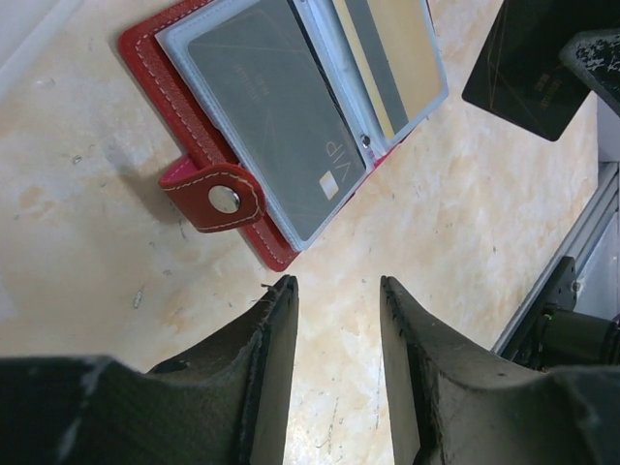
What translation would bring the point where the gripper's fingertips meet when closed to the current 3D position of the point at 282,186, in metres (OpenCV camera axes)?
(-0.021, -0.037, 0.017)

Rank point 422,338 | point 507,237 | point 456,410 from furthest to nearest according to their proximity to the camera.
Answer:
point 507,237 > point 422,338 > point 456,410

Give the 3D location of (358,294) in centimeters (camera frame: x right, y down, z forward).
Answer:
(2.7, 3.4, 22.5)

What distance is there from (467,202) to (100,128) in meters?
0.237

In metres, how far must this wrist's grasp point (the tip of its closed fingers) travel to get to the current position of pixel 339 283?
0.065

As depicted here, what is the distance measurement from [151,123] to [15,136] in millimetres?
38

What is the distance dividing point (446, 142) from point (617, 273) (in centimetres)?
56.0

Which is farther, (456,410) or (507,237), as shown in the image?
(507,237)

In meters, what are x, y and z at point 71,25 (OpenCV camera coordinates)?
(-0.069, -0.060, 0.125)

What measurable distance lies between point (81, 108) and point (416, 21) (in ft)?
0.527

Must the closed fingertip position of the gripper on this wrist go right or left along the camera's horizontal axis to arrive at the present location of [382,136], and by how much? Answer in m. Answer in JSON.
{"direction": "right", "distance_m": 0.026}

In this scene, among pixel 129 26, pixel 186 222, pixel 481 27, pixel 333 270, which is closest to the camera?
pixel 129 26

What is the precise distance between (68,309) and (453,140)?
0.763 ft

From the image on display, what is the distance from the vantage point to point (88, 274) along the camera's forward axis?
0.136m

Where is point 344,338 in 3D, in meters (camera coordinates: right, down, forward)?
(0.019, 0.056, 0.222)

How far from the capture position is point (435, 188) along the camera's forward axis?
0.262m

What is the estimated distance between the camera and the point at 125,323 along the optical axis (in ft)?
0.479

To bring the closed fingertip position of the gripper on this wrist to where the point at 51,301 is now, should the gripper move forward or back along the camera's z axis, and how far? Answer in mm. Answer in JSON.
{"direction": "back", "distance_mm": 18}

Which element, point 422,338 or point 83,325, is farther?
point 83,325

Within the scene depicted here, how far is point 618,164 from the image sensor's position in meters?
0.557

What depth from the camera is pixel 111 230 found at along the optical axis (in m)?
0.139

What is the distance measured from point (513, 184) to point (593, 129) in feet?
0.741

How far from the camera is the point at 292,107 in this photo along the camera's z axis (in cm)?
16.6

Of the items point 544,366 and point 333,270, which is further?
point 544,366

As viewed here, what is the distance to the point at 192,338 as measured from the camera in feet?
0.535

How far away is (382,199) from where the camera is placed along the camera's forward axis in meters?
0.228

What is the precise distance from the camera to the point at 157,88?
0.138m
